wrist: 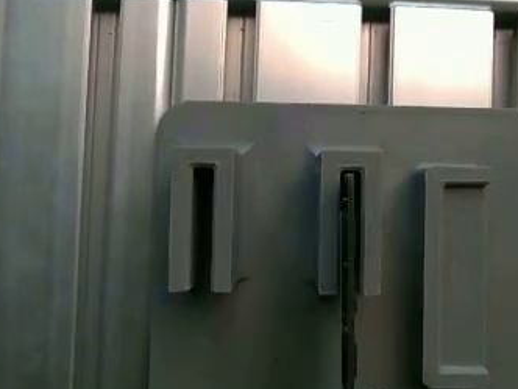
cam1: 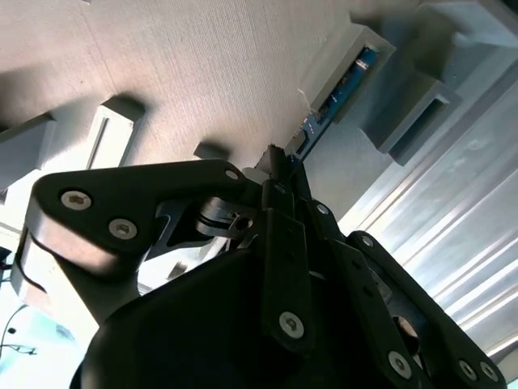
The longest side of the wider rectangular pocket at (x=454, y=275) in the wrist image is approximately 5.8 cm.
